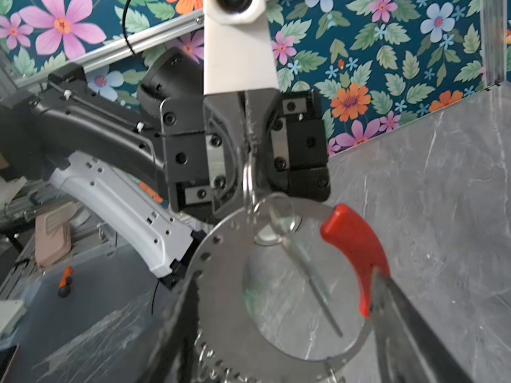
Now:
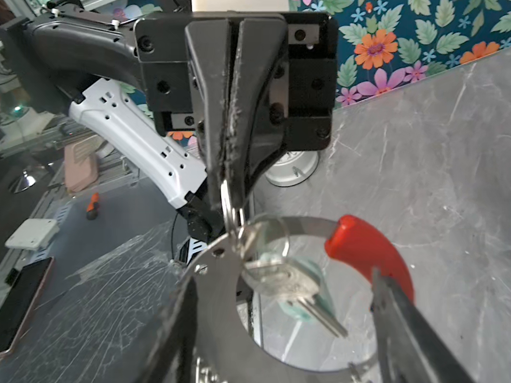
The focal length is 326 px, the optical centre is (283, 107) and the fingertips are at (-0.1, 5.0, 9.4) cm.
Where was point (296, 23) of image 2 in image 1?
[288, 98]
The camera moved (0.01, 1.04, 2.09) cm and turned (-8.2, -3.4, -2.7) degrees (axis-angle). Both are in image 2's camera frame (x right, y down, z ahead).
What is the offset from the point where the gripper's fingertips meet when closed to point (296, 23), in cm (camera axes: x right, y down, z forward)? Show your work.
Match in image 1: (288, 98)
Lens distortion: small, but non-square pixels can throw off triangulation
Estimated depth: about 17.0 cm
Right of the camera: about 0.7 cm
Down from the camera: about -4.1 cm
From the fingertips = (right, down, depth) - fingertips = (0.7, -4.1, 17.0) - (-0.1, 5.0, 9.4) = (0.8, -9.1, 7.6) cm
Is that point where the fingertips would close? no
